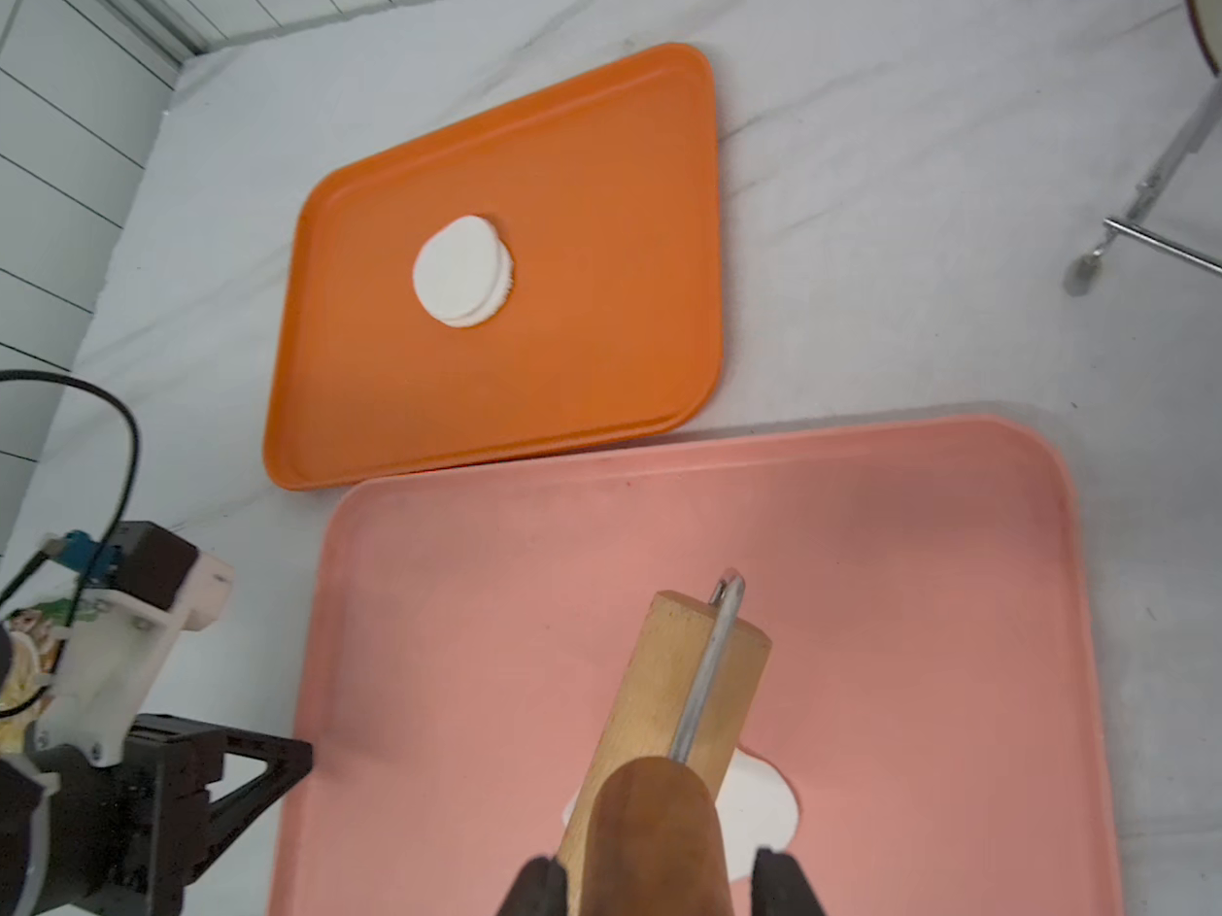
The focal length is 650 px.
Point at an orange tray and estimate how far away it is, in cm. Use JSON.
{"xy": [609, 189], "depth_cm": 38.5}
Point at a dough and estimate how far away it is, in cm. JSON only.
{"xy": [765, 808], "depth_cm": 27.1}
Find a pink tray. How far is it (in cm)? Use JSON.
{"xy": [913, 592], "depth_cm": 27.1}
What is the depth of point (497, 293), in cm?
38.9
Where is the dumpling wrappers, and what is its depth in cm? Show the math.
Pixel: (461, 272)
Endpoints: (420, 300), (507, 248)
Span in pixels = √((507 − 420)² + (300 − 248)²) = 101 px
Physical span ≈ 6.4 cm
Distance = focal length × physical span / span in pixels = 650 × 6.4 / 101 = 41.2 cm
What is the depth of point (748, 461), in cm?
31.1
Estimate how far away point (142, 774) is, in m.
0.262
